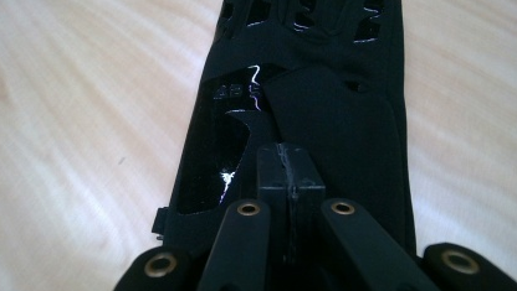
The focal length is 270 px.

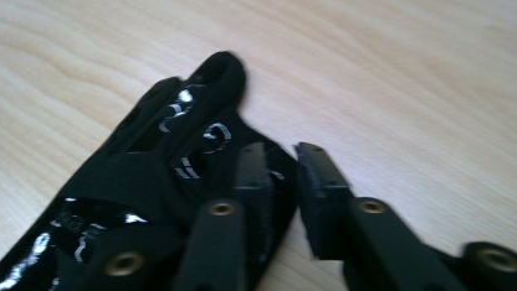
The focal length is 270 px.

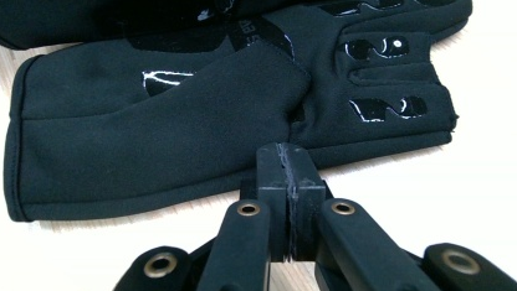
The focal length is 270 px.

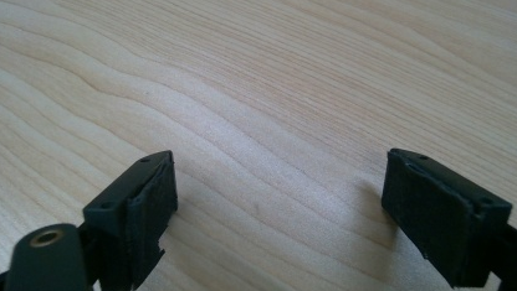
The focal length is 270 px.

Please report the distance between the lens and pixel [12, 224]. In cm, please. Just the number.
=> 9.8
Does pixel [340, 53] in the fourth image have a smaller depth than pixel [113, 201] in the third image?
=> no
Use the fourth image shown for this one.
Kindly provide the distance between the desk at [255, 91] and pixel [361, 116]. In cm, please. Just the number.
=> 5.1
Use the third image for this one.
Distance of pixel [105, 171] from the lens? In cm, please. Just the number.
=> 11.4
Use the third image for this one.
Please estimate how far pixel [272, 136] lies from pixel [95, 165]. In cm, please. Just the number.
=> 7.8
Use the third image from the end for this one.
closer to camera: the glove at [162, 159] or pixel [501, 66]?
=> glove at [162, 159]
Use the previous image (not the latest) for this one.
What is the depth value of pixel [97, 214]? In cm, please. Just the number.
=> 11.6
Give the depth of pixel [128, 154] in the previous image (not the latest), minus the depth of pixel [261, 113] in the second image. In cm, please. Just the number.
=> -3.4
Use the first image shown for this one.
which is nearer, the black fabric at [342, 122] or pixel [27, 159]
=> black fabric at [342, 122]
